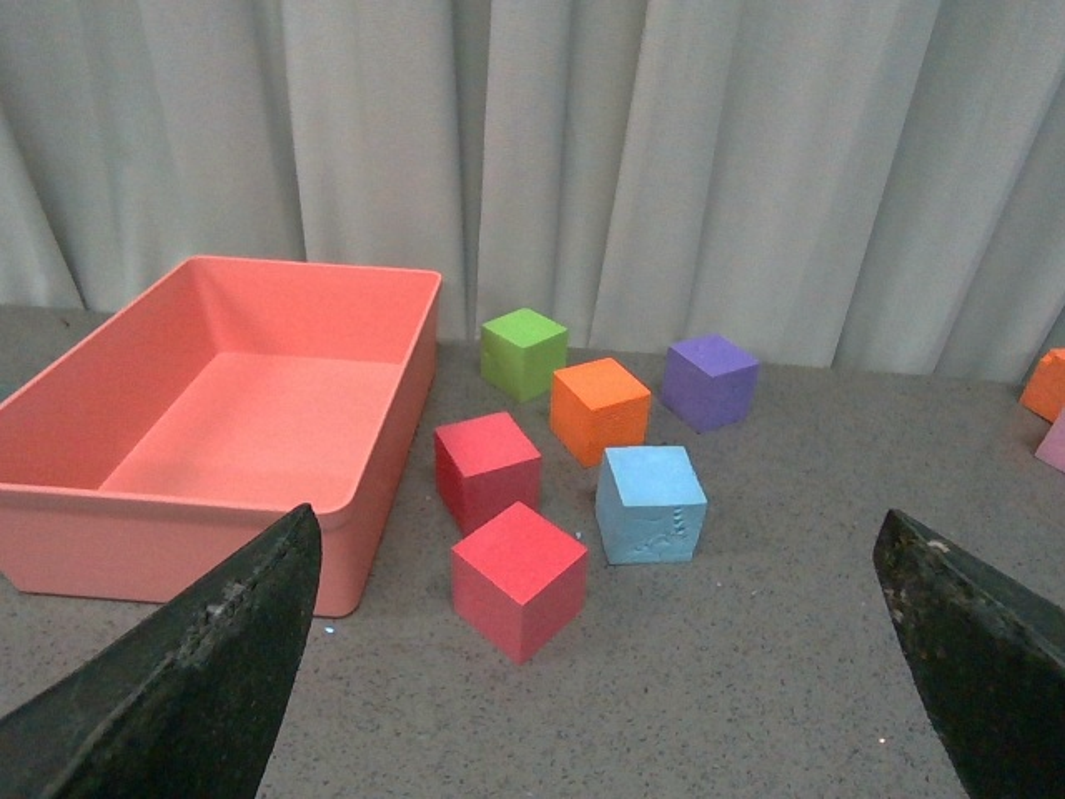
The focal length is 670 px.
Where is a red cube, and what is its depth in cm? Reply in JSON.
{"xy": [520, 573], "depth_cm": 37.6}
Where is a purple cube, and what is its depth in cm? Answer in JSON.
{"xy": [708, 383], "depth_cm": 57.5}
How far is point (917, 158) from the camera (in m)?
0.609
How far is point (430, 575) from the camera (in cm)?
44.5
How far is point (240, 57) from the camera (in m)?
0.592
